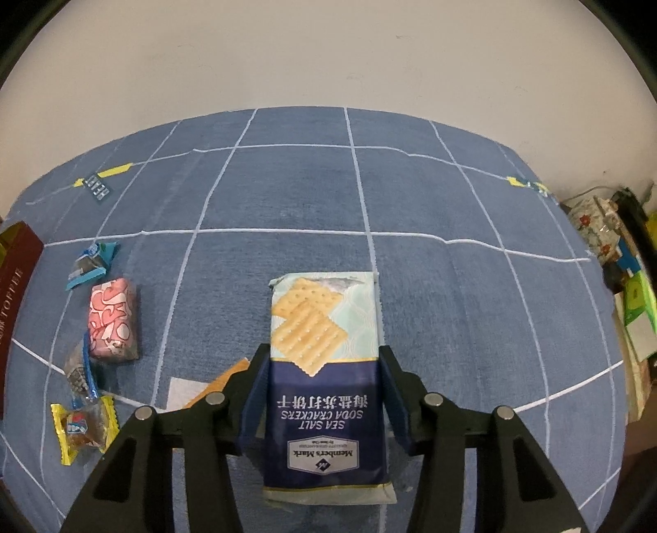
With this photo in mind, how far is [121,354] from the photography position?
10.7 cm

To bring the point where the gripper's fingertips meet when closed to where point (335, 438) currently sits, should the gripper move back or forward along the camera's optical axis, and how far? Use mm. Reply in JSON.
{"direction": "back", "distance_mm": 43}

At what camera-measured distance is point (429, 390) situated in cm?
12.0

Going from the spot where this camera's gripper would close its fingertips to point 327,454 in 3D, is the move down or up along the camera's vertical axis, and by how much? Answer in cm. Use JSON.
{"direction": "down", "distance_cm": 3.1}

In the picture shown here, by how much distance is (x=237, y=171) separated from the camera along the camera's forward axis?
0.209m

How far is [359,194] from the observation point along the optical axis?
0.196 metres

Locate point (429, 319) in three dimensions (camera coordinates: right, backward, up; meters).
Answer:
(0.063, -0.142, -0.022)

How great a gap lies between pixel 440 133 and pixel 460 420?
35.7 centimetres

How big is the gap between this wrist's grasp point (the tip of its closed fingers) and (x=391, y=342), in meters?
0.037

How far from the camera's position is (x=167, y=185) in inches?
7.95

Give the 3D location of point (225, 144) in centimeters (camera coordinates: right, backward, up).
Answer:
(-11.2, -24.0, 15.8)

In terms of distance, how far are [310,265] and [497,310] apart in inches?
5.25

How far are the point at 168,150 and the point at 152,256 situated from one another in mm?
181

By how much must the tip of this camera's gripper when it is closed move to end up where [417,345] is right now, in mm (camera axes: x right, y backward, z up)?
(52, -4, 1)

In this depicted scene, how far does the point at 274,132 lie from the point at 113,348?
26.7 cm

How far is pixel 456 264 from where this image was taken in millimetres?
164

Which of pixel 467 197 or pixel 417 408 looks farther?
pixel 467 197

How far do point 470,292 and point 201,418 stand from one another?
16.9 cm

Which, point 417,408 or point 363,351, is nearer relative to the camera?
point 417,408

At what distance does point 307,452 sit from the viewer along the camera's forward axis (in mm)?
83

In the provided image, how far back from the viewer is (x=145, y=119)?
0.900 ft

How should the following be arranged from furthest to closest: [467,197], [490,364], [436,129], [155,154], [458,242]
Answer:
[436,129] > [155,154] > [467,197] > [458,242] > [490,364]

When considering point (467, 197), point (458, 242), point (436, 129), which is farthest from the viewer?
point (436, 129)

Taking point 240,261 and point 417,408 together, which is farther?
point 240,261

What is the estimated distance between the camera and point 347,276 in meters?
0.133

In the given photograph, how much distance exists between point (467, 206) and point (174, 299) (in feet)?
0.820

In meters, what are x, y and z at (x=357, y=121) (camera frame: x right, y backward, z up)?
(0.043, -0.274, 0.208)
